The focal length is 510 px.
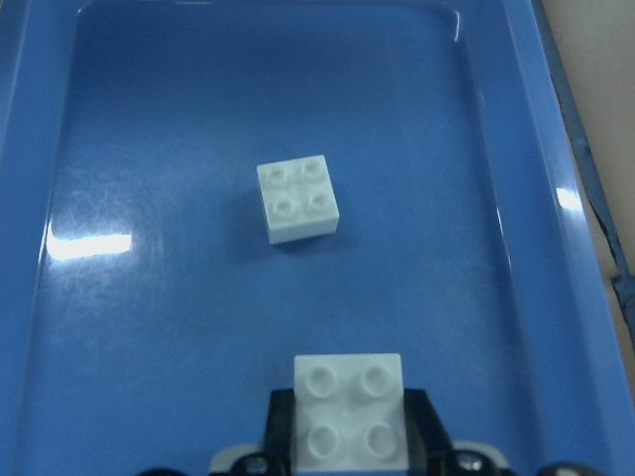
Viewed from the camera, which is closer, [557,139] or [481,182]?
[557,139]

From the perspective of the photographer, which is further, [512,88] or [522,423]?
[512,88]

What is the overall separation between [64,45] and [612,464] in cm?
31.7

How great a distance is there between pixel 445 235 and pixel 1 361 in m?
0.20

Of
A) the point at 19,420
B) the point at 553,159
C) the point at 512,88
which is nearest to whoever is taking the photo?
the point at 19,420

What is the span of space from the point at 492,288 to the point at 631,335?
68mm

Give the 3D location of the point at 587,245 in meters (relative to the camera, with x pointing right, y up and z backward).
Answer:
(0.113, -0.003, -0.213)

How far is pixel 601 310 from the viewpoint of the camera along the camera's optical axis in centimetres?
20.3

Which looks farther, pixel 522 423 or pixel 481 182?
pixel 481 182

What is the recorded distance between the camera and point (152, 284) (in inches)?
9.00

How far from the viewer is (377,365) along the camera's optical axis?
0.483 feet

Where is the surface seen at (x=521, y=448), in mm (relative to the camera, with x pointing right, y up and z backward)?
(86, -89, -214)

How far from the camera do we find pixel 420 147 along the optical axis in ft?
0.87

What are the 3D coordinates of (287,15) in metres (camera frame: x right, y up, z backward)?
(-0.017, 0.127, -0.289)

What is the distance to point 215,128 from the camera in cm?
26.0

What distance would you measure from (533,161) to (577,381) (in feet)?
0.32

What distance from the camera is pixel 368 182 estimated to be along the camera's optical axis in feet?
0.84

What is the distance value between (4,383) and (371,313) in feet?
0.51

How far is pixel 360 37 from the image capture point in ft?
0.94

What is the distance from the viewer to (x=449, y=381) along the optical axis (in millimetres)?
222

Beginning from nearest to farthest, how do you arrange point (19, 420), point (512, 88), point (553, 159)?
1. point (19, 420)
2. point (553, 159)
3. point (512, 88)

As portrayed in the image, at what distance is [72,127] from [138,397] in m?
0.14

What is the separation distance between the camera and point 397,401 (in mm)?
145
